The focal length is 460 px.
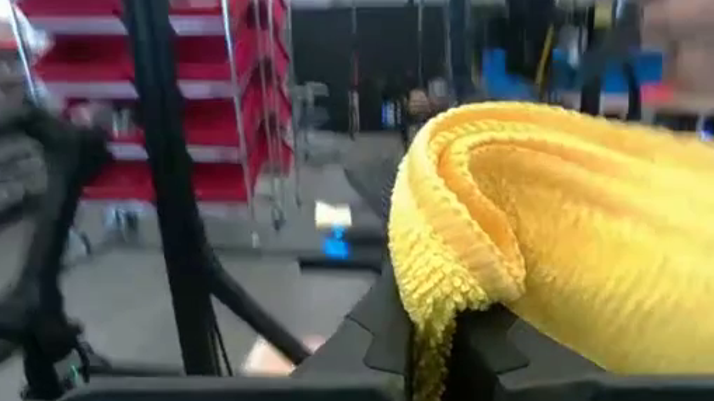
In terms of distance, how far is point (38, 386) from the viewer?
64.9 centimetres

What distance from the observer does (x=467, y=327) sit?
7.1cm

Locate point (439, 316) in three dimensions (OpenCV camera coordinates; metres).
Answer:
(0.014, 0.019, 0.076)

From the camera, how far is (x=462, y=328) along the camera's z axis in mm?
72

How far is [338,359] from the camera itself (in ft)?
0.20

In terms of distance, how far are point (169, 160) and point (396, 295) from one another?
514 mm

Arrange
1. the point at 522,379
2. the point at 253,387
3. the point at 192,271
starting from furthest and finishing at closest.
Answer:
1. the point at 192,271
2. the point at 522,379
3. the point at 253,387

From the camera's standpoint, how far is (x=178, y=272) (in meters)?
0.58

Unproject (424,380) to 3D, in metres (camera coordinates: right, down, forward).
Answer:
(0.012, 0.032, 0.079)

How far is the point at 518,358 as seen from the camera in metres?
0.06

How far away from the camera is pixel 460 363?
0.07 meters

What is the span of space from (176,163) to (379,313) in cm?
51.7

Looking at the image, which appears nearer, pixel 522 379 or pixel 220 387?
pixel 220 387

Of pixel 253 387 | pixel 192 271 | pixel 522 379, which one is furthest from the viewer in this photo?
pixel 192 271

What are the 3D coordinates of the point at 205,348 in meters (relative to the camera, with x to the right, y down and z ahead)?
(-0.200, 0.196, 0.610)

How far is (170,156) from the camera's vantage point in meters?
0.54

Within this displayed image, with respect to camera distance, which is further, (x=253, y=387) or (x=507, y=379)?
(x=507, y=379)

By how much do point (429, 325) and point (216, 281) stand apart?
0.54 meters

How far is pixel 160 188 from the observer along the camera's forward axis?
0.55 metres

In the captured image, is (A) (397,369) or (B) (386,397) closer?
(B) (386,397)

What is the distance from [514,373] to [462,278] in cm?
2.1

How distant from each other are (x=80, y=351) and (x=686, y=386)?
809 millimetres
